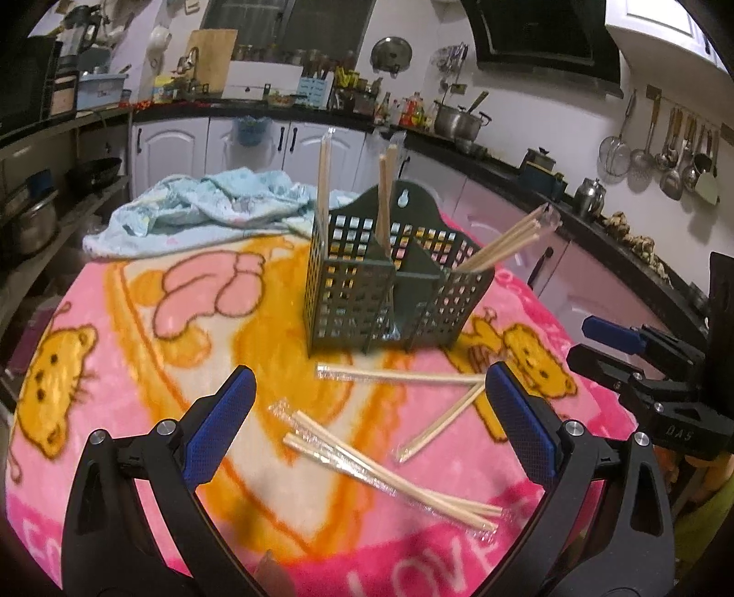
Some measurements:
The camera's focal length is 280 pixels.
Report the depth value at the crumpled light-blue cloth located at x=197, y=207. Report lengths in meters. 0.387
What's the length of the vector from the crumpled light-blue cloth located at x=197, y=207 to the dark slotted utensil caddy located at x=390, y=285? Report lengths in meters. 0.355
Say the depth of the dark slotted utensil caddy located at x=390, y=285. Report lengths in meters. 0.240
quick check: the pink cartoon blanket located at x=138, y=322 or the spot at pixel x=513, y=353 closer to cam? pink cartoon blanket located at x=138, y=322
